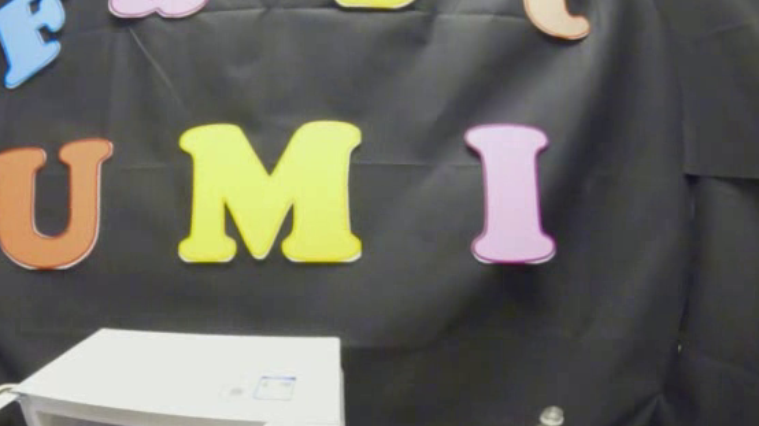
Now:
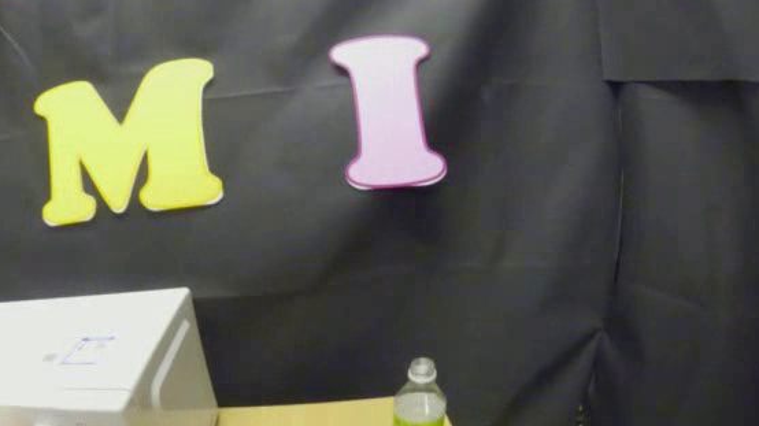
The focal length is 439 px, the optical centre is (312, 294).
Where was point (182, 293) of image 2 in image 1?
[336, 343]
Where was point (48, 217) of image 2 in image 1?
[184, 252]
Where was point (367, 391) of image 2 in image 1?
out of view
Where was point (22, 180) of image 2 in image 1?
[158, 211]
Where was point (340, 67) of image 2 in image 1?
[473, 150]
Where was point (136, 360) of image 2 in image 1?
[330, 401]
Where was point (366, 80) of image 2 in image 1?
[495, 164]
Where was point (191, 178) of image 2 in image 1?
[333, 236]
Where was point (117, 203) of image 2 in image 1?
[258, 249]
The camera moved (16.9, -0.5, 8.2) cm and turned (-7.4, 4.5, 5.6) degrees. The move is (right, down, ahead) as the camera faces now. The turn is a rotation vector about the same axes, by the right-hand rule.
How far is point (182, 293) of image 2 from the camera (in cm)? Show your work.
Match in image 1: (336, 343)
Lens distortion: small
Without the rotation = (336, 343) rotated by (7.4, -4.5, -5.6) degrees = (303, 285)
Parallax in x = 303 - 182 = 121 px
Pixels from centre = 303 - 312 = -9 px
Depth = (focal length · move right - pixels from centre · move ahead) / parallax = (439 · 16.9 - (-9) · 8.2) / 121 = (7419.1 - (-73.8)) / 121 = 7492.9 / 121 = 61.9 cm
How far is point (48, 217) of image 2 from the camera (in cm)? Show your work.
Match in image 1: (184, 252)
Lens distortion: too large to triangulate
Depth by eye ≈ 71.2 cm
